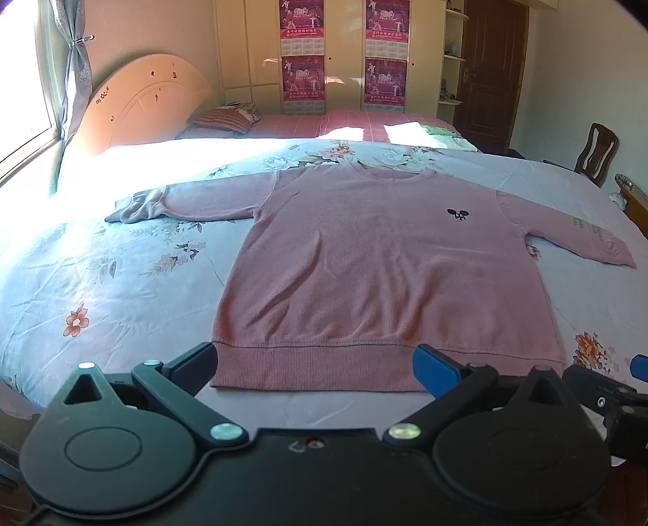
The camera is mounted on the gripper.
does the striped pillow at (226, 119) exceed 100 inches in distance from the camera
No.
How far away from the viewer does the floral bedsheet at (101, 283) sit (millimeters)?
Roughly 423 millimeters.
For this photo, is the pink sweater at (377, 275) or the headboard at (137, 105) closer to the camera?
The pink sweater.
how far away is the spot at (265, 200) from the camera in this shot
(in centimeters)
Roughly 58.6 centimeters.
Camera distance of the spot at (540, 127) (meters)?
Roughly 2.396 meters.
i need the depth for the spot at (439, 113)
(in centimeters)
Roughly 269.6 centimeters.
